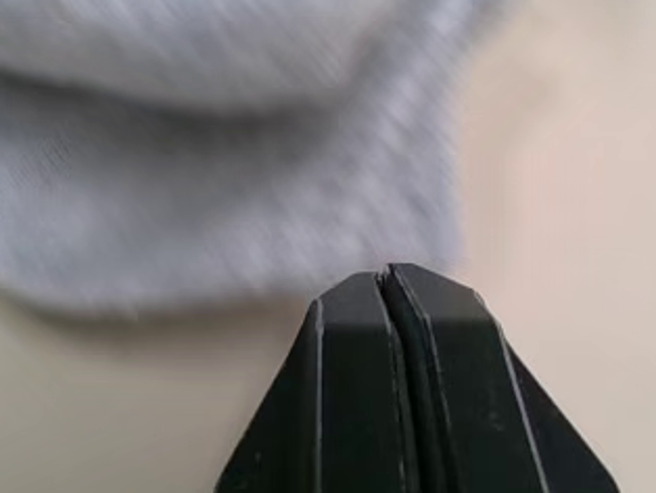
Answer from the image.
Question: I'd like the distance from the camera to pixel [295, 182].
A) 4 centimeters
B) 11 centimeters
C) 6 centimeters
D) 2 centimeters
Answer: B

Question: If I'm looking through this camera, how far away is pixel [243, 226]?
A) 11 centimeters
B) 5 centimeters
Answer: A

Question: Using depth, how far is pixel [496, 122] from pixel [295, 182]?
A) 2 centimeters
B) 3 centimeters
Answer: B

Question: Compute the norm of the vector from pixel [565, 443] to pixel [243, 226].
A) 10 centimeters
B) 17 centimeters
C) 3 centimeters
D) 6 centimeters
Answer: D

